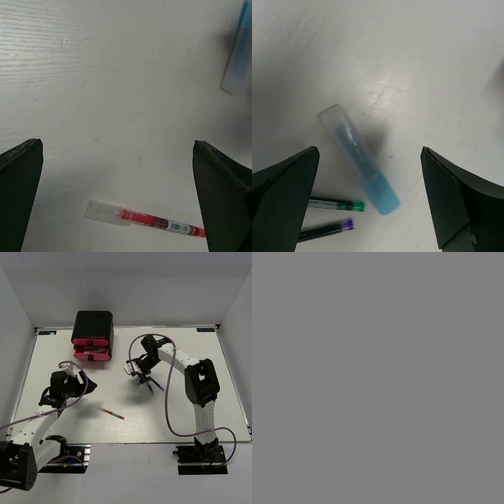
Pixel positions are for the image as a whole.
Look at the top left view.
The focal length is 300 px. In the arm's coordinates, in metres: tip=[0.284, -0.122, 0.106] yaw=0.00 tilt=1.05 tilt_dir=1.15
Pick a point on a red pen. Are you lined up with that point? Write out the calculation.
Red pen: at (144, 218)
Going straight down, the gripper lands at: (48, 138)
Gap right in the image ≈ 0.088 m
Gap up in the image ≈ -0.075 m
Image right, in the arm's axes = (cos(yaw), sin(yaw)) = (cos(0.00), sin(0.00)) = (1.000, 0.000)
Image up, in the arm's axes = (-sin(yaw), cos(yaw)) = (0.000, 1.000)
Move = gap right · image right + gap up · image up = 0.088 · (1.000, 0.000) + (-0.075) · (0.000, 1.000) = (0.088, -0.075) m
Goal = tip + move = (0.284, -0.122) + (0.088, -0.075) = (0.372, -0.197) m
Length of the move = √(0.088² + (-0.075)²) = 0.116 m
Lined up (within 0.02 m)? 0.116 ≥ 0.02, so no
